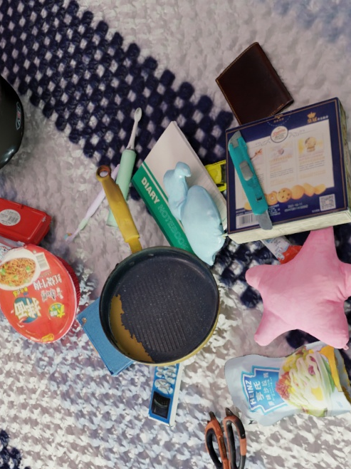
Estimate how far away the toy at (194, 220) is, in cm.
103.1
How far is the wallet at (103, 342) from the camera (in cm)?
117.5
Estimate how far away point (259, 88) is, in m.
1.03
